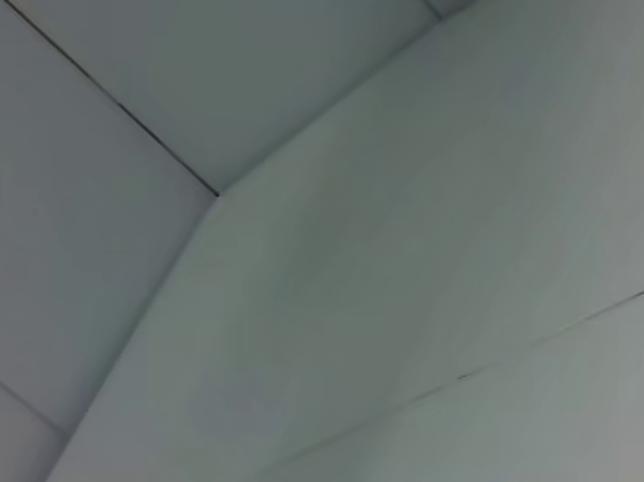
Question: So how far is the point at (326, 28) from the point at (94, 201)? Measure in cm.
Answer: Taking depth into account, the point at (326, 28) and the point at (94, 201) are 31.7 cm apart.

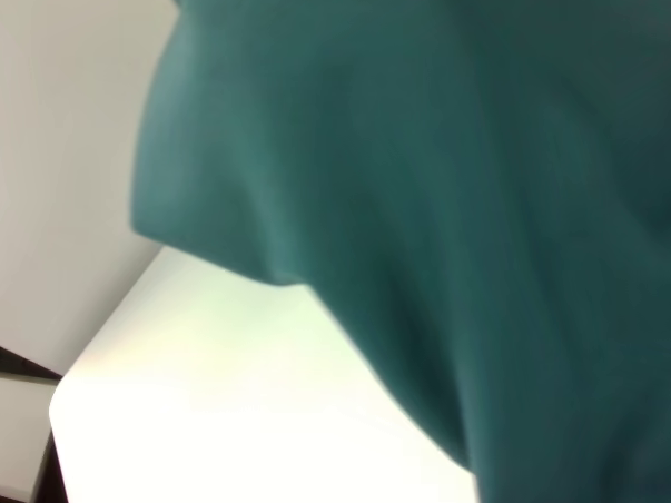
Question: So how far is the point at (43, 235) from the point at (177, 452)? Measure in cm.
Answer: Taking depth into account, the point at (43, 235) and the point at (177, 452) are 27.3 cm apart.

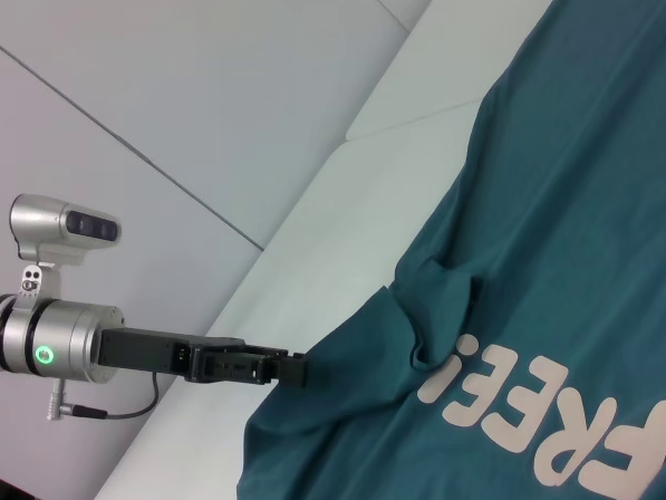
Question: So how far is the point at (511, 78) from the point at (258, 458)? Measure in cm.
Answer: Taking depth into account, the point at (511, 78) and the point at (258, 458) are 38.2 cm apart.

